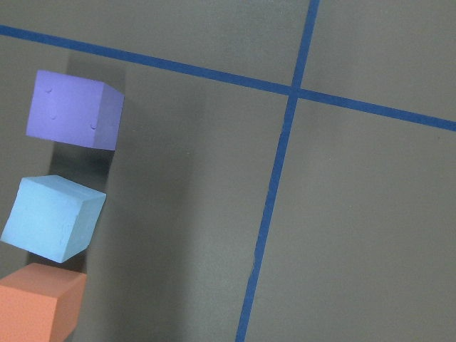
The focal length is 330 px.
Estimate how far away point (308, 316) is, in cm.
36.1
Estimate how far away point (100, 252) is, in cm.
35.7
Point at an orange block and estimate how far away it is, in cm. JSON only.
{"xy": [40, 296], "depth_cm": 28.3}
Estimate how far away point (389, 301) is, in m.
0.36
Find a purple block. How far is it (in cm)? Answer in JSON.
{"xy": [76, 110], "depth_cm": 29.2}
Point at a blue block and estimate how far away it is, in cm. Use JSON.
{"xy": [55, 210], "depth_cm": 28.6}
